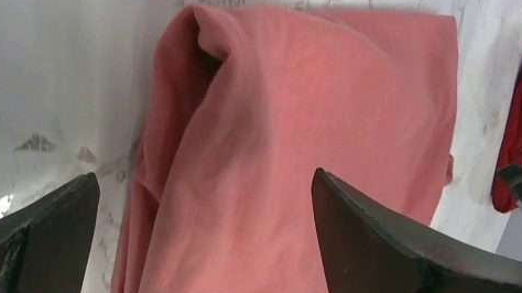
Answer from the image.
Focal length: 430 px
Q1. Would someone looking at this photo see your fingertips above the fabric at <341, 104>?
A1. No.

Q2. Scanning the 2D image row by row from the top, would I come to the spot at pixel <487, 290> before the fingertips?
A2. No.

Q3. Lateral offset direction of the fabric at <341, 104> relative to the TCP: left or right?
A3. The fabric at <341, 104>? right.

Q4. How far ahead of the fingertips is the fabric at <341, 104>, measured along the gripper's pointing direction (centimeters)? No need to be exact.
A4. 7 centimetres.

